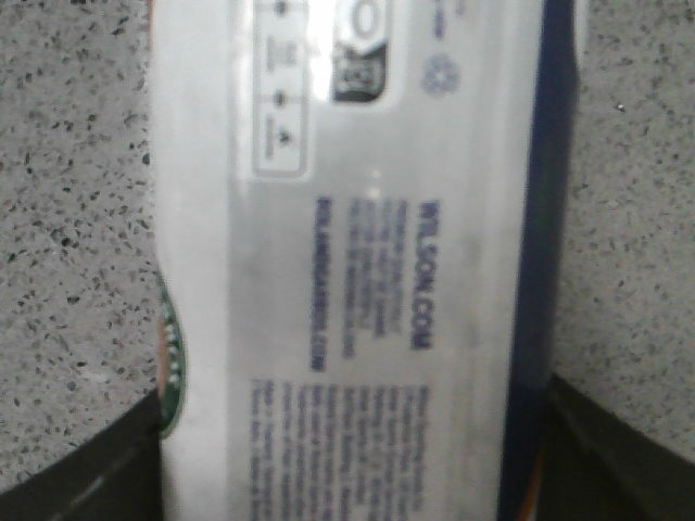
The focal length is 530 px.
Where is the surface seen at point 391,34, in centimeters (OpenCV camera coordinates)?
(0.6, -2.5, 6.3)

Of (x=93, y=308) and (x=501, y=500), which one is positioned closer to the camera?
(x=501, y=500)

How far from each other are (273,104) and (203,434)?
4.5 centimetres

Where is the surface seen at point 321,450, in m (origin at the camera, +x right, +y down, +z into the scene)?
(-0.003, 0.026, 0.070)

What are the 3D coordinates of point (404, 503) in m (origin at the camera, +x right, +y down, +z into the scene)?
(0.008, 0.033, 0.071)

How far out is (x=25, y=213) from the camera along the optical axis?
0.155 m

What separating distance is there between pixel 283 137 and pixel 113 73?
10.9cm

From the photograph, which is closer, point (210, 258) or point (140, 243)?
point (210, 258)

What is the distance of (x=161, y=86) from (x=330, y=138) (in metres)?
0.023

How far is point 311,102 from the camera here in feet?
0.213

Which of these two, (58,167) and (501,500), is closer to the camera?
(501,500)

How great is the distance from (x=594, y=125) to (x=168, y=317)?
147mm

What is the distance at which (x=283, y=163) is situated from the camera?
67 millimetres

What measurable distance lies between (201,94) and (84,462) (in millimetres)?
50

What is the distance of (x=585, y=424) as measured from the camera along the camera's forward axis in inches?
3.10

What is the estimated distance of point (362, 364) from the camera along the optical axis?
6.9 centimetres

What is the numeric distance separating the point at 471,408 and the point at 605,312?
0.126m

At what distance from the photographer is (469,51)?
0.065 m

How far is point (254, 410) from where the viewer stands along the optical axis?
0.072 metres

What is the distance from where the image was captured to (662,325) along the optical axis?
0.180 meters

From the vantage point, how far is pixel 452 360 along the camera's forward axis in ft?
0.230
